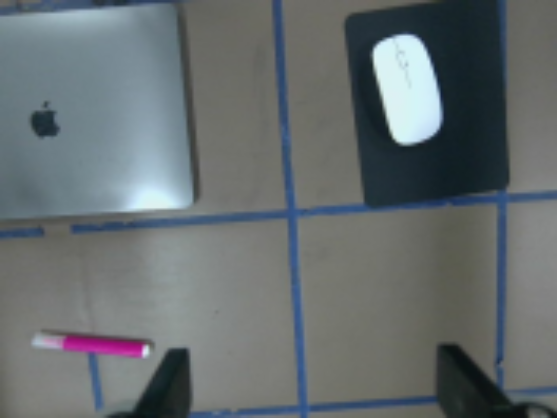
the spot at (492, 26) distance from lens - 16.9 inches
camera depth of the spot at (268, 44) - 16.9 inches
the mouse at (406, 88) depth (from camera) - 16.2 inches
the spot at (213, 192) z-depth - 17.8 inches
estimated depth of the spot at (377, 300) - 18.5 inches
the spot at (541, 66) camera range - 17.1 inches
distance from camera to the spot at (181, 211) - 17.9 inches
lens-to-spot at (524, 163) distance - 17.7 inches
